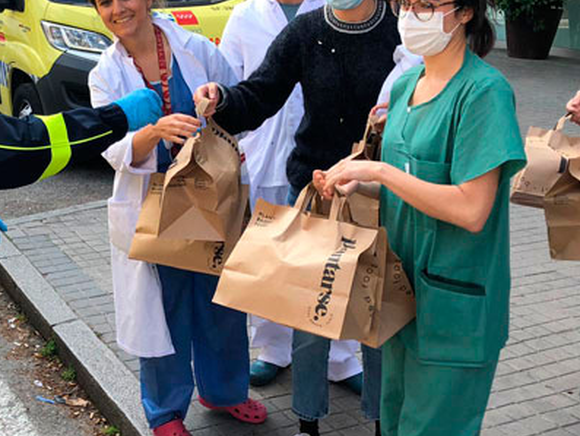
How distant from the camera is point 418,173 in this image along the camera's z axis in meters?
2.27

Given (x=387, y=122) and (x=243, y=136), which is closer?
(x=387, y=122)

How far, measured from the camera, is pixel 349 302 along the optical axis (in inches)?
85.8

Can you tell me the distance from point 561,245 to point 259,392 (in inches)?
63.7

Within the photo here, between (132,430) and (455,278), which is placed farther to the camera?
(132,430)

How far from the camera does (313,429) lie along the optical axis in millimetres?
3309

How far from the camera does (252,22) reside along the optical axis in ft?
11.9

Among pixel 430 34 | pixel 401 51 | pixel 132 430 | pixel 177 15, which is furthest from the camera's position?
pixel 177 15

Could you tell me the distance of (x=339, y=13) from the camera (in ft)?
9.99

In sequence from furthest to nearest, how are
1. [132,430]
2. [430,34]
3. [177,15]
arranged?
1. [177,15]
2. [132,430]
3. [430,34]

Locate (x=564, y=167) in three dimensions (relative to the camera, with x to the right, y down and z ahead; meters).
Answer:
(0.81, -0.15, 2.68)

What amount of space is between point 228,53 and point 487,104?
5.64ft

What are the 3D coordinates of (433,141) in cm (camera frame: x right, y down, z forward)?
(36, -19, 224)

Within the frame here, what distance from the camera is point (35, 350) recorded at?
4.51 meters

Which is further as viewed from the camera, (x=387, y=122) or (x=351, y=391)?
(x=351, y=391)

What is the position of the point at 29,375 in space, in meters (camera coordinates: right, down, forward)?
(-1.31, 0.79, 4.24)

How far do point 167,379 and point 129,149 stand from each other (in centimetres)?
97

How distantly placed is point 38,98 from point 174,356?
4590mm

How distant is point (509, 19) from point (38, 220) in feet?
29.8

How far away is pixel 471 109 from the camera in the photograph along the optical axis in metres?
2.16

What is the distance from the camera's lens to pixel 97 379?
12.8 feet

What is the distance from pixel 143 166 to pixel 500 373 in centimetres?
210

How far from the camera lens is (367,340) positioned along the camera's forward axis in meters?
2.23
